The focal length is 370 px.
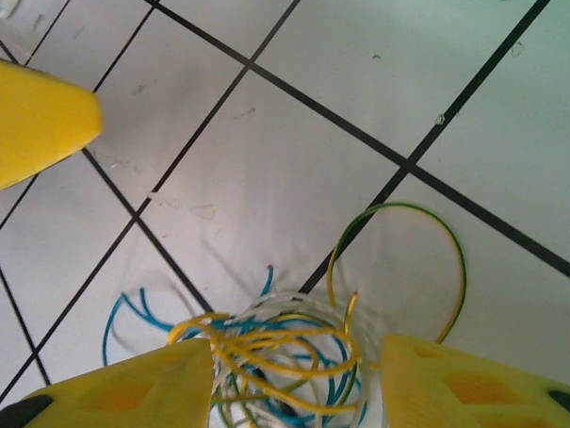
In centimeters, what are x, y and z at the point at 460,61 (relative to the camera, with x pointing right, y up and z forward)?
(6.7, 5.8, 14.2)

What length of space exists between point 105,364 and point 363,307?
13.4cm

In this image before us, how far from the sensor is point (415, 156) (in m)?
0.141

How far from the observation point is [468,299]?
4.79 inches

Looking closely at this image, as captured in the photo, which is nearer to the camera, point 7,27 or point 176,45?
point 176,45

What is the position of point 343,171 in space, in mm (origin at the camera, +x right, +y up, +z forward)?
(24, 18, 153)

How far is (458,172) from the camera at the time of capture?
0.435ft

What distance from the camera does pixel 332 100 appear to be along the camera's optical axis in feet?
0.535

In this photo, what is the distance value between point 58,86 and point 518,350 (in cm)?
18.2

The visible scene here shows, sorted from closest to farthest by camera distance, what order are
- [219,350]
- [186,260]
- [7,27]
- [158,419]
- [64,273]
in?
[158,419]
[219,350]
[186,260]
[64,273]
[7,27]

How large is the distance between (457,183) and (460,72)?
0.044 metres

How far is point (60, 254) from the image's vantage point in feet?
0.723

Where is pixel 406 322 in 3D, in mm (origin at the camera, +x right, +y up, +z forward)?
(42, -38, 128)

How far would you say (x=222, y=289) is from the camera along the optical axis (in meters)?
0.164

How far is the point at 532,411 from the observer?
5.7 cm

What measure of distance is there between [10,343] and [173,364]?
0.209 meters

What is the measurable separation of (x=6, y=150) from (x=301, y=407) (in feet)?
0.472

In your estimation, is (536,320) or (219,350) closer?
(536,320)

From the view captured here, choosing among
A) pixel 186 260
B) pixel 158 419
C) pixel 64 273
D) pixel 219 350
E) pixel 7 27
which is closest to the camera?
pixel 158 419

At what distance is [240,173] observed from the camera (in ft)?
0.576

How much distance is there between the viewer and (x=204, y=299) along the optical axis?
0.549ft

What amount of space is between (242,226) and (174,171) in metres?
0.055

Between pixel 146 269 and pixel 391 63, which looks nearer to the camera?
pixel 391 63
